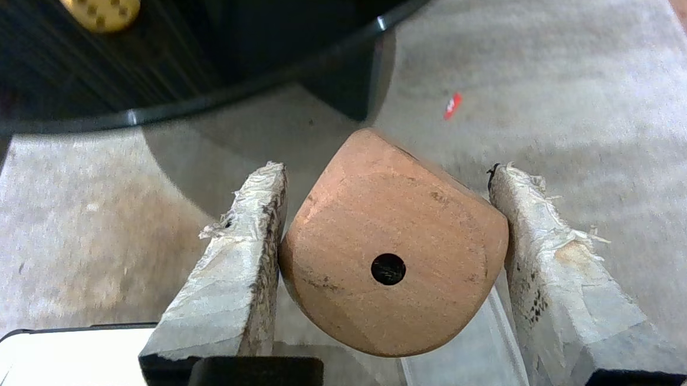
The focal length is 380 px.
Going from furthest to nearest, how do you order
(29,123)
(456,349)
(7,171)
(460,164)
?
(7,171), (460,164), (456,349), (29,123)

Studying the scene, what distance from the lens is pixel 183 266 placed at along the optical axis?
0.729m

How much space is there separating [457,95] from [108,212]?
2.501 feet

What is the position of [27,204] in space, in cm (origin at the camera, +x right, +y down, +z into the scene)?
(-67.4, 2.6, 82.8)

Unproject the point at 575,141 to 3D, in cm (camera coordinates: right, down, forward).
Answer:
(44.6, -10.0, 71.5)

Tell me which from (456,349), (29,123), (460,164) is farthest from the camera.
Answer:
(460,164)

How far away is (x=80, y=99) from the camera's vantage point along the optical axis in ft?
1.101

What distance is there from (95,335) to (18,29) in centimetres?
32.2

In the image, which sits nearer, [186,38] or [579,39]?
[186,38]

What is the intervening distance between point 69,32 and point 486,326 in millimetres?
666

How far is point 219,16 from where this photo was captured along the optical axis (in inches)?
14.06

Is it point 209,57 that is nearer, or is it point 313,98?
point 209,57

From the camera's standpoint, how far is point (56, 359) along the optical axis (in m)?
0.419

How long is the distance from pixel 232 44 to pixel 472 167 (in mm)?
521

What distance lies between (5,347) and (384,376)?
0.496 m

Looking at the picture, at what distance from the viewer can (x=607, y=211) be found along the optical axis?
0.656 meters

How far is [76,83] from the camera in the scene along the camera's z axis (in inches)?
13.58

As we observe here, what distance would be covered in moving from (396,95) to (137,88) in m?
0.568

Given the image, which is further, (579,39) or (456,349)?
(579,39)

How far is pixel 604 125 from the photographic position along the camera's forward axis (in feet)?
2.366

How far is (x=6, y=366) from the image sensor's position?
427mm

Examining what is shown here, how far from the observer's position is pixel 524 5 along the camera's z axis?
2.813 ft

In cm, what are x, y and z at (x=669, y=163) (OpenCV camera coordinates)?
(60.2, -5.5, 67.6)
